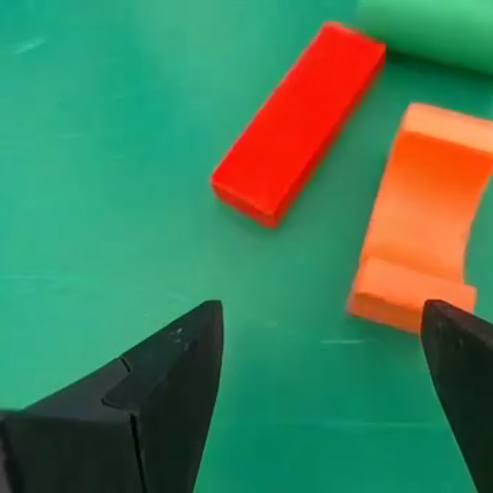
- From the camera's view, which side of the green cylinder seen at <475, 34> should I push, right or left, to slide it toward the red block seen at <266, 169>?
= right
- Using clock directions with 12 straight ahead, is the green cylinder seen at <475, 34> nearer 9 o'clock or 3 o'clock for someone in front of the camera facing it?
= 9 o'clock
